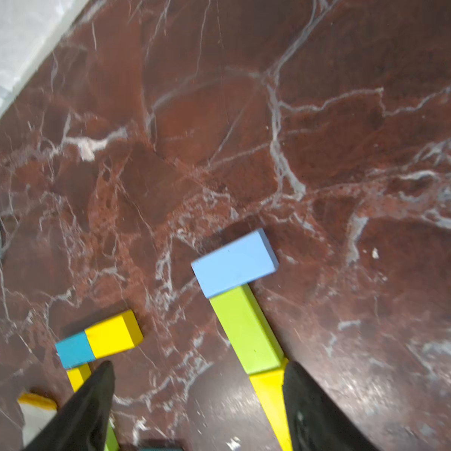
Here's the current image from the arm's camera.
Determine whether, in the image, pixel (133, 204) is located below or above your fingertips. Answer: In the image, pixel (133, 204) is above the fingertips.
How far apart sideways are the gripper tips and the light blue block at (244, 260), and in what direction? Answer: About 3.3 centimetres to the right, I think.
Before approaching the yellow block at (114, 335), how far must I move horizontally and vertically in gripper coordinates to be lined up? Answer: Move 8.5 centimetres to the left and 11.5 centimetres down.
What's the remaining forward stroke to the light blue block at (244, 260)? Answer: Roughly 9.2 centimetres.
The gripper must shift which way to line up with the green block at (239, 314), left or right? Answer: Right, I think.
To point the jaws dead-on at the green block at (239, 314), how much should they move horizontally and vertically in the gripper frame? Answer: To line the gripper up with the green block at (239, 314) in its own frame, it should move 3.0 centimetres to the right and 5.2 centimetres down.
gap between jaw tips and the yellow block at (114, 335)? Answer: Estimated at 18.5 centimetres.
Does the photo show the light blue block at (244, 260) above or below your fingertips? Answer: In the photo, the light blue block at (244, 260) is above the fingertips.
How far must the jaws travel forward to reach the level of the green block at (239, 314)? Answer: The green block at (239, 314) is 8.1 centimetres ahead.
